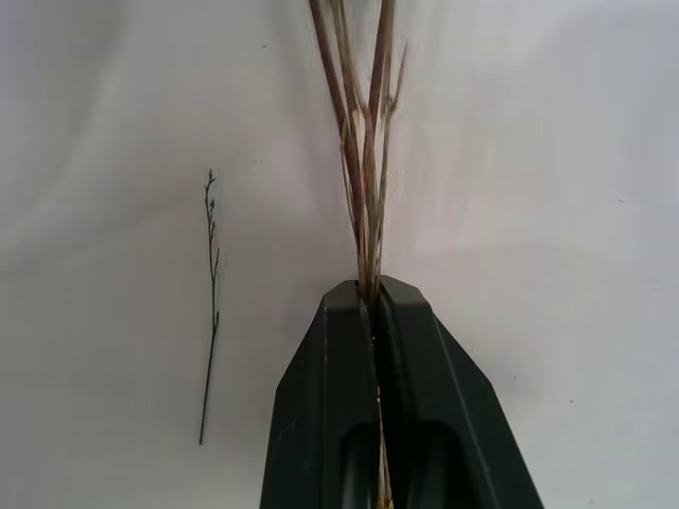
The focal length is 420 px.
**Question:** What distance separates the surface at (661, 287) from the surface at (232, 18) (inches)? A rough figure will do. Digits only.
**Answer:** 5

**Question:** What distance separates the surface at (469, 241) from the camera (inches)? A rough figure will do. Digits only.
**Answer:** 4

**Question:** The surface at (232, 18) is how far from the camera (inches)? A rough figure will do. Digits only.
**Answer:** 4

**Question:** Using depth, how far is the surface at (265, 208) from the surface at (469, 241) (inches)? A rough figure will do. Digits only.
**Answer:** 2

